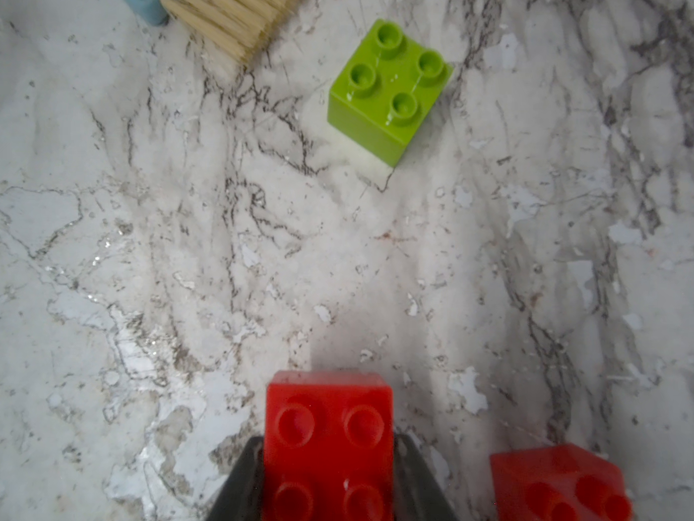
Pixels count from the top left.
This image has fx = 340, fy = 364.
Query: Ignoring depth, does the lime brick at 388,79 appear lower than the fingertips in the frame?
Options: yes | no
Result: no
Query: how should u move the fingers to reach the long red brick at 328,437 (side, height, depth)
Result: 0.2 centimeters right / 1.5 centimeters up / 0.5 centimeters back
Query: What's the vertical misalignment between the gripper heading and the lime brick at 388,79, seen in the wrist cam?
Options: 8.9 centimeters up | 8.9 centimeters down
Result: 8.9 centimeters up
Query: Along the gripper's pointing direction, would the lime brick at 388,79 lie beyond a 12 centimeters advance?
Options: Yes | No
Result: No
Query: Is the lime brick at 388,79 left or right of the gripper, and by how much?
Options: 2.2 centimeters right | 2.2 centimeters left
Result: 2.2 centimeters right
